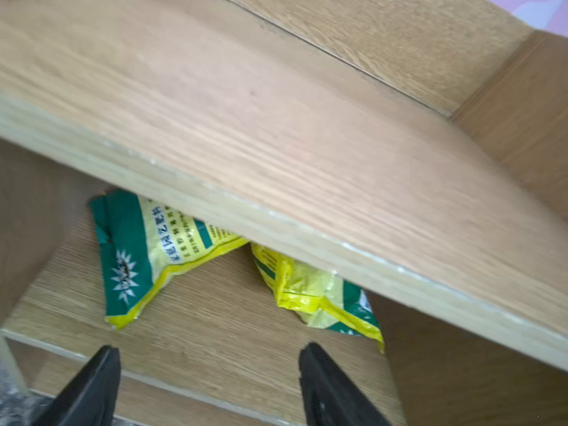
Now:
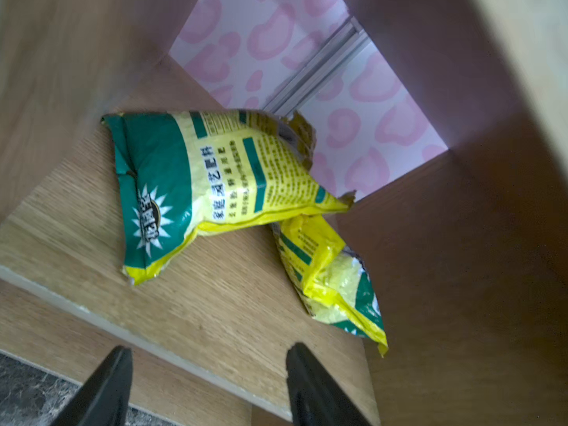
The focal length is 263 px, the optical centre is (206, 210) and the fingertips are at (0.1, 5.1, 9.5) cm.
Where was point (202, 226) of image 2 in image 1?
[170, 268]
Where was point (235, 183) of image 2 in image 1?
[179, 231]
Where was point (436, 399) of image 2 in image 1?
[453, 389]
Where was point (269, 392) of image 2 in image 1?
[257, 403]
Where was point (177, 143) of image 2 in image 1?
[136, 210]
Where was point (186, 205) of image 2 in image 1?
[145, 258]
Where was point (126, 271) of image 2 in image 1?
[109, 320]
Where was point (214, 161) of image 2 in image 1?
[162, 217]
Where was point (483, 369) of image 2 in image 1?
[491, 349]
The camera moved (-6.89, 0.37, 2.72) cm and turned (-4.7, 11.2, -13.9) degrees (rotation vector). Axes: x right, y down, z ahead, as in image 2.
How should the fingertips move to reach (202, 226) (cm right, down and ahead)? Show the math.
Match in image 1: (170, 268)
Lens distortion: small
Without the rotation = (170, 268) rotated by (4.7, -11.2, 13.9) degrees = (106, 231)
Disparity in x = 106 - 202 = -96 px
Pixels from centre = 106 - 206 = -100 px
Depth = (focal length * move right - pixels from centre * move ahead) / disparity = (263 * (-6.89) - (-100) * 2.72) / (-96) = (-1812.07 - (-272)) / (-96) = -1540.07 / (-96) = 16.0 cm
Right of the camera = (x - centre x) * depth / focal length = (202 - 206) * 16.0 / 263 = -0.2 cm
Down from the camera = (y - centre y) * depth / focal length = (226 - 210) * 16.0 / 263 = 1.0 cm
Offset = (right, down, depth) - fingertips = (-0.2, 1.0, 16.0) - (0.1, 5.1, 9.5) = (-0.3, -4.1, 6.5) cm
If I closed now, would that point be between the fingertips? no
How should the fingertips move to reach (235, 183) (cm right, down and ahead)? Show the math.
Match in image 1: (179, 231)
Lens distortion: small
Without the rotation = (179, 231) rotated by (4.7, -11.2, 13.9) degrees = (124, 196)
Disparity in x = 124 - 235 = -111 px
Pixels from centre = 124 - 206 = -82 px
Depth = (focal length * move right - pixels from centre * move ahead) / disparity = (263 * (-6.89) - (-82) * 2.72) / (-111) = (-1812.07 - (-223.04)) / (-111) = -1589.03 / (-111) = 14.3 cm
Right of the camera = (x - centre x) * depth / focal length = (235 - 206) * 14.3 / 263 = 1.6 cm
Down from the camera = (y - centre y) * depth / focal length = (183 - 210) * 14.3 / 263 = -1.5 cm
Offset = (right, down, depth) - fingertips = (1.6, -1.5, 14.3) - (0.1, 5.1, 9.5) = (1.5, -6.6, 4.8) cm
If I closed now, would that point be between the fingertips? no
